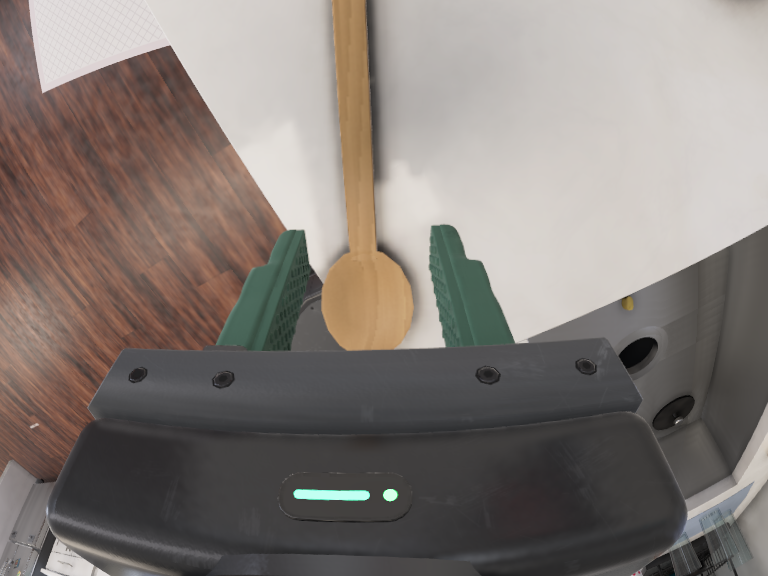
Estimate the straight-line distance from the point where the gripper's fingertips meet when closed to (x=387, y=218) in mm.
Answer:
63

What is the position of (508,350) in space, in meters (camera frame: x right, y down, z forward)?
(0.025, 0.013, 0.077)

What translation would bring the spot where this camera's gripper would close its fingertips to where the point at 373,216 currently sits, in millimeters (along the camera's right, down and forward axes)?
(1, -22, 49)

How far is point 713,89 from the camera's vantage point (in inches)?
6.58

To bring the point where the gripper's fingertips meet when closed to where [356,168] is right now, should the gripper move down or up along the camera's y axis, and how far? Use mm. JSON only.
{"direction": "up", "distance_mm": 44}

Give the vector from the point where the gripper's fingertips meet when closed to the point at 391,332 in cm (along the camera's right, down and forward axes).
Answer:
(1.1, 4.5, 9.7)

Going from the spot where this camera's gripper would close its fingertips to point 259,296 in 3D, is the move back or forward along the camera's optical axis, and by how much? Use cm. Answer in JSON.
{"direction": "back", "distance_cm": 4.6}

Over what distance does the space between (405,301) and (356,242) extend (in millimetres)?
50

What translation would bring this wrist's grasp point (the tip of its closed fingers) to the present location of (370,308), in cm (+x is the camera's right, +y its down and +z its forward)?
(-0.2, 2.9, 9.0)

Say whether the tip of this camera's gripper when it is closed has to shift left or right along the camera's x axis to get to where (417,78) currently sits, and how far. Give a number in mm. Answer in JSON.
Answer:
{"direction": "right", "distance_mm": 23}

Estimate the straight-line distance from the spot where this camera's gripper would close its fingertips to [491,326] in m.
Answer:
0.075

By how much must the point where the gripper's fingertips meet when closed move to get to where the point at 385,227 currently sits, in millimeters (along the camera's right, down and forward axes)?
(7, -18, 61)

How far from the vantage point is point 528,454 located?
56 millimetres

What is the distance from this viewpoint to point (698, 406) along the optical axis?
26.93 inches

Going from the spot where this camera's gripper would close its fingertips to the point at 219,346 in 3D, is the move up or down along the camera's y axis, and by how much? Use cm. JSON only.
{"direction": "down", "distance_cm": 3.1}

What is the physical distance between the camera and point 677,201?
211mm

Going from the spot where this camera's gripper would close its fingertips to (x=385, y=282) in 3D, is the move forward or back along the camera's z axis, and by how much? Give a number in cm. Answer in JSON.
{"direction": "forward", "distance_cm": 7.7}

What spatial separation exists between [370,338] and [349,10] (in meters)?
0.196

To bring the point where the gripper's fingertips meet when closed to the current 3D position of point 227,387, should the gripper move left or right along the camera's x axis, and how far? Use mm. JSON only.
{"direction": "left", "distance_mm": 23}
